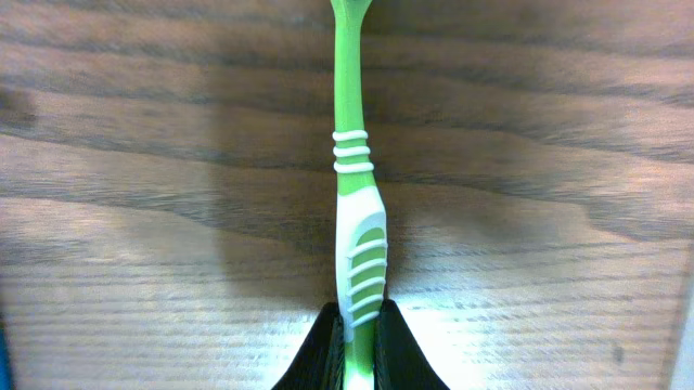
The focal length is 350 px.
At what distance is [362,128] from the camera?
84mm

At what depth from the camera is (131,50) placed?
3.27 inches

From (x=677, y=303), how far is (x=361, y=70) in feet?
0.360

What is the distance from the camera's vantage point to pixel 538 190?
9.1 centimetres

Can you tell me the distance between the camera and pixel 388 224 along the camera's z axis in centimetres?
9.4

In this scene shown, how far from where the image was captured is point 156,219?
0.094 meters

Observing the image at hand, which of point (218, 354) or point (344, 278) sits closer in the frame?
point (344, 278)

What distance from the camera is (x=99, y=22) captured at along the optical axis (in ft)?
0.268

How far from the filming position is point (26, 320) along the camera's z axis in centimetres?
10.1

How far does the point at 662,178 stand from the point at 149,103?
13.2 cm

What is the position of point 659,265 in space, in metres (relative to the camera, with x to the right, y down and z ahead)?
(0.086, 0.019, 0.097)

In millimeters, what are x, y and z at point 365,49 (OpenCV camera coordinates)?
(4, -35, 83)

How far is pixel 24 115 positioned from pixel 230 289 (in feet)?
0.222

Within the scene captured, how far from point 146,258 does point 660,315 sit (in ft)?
0.481

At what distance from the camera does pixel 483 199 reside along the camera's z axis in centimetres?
9.2
